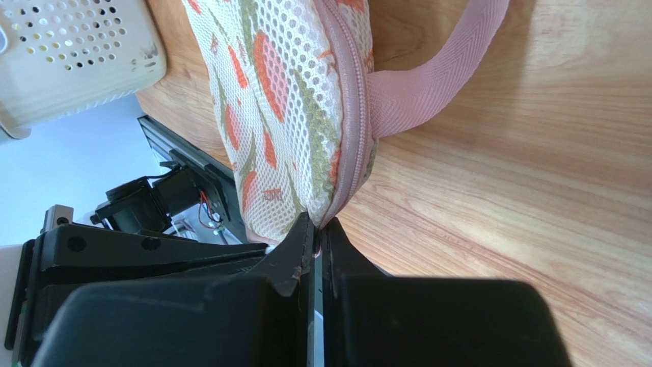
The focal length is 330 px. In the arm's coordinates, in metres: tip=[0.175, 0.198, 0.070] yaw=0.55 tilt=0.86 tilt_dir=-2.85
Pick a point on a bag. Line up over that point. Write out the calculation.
Bag: pixel (306, 107)
Spot straight below the gripper: (403, 166)
Gap right in the image ≈ -0.003 m
Gap up in the image ≈ 0.055 m
Image right, in the arm's axes = (cos(yaw), sin(yaw)) = (cos(0.55), sin(0.55)) = (0.853, 0.523)
Image up, in the arm's axes = (-sin(yaw), cos(yaw)) = (-0.523, 0.853)
Move = gap right × image right + gap up × image up = -0.003 × (0.853, 0.523) + 0.055 × (-0.523, 0.853) = (-0.031, 0.045) m
New position = tip + move = (0.175, 0.198) + (-0.031, 0.045) = (0.144, 0.243) m
Distance to move = √((-0.031)² + 0.045²) = 0.055 m
Lined up to begin with (within 0.02 m)? 0.055 ≥ 0.02, so no
